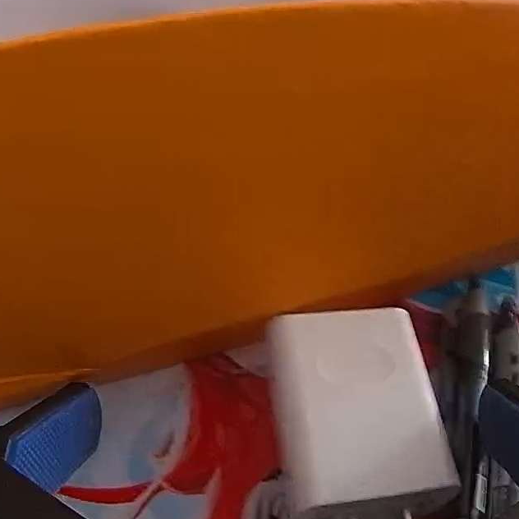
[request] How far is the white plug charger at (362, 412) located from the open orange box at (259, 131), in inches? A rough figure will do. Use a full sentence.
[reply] A string stretched from the white plug charger to the open orange box would measure 3 in.
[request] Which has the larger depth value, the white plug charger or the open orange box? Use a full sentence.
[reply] From the camera's viewpoint, the farther of the white plug charger and the open orange box is the white plug charger.
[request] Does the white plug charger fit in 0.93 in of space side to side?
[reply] no
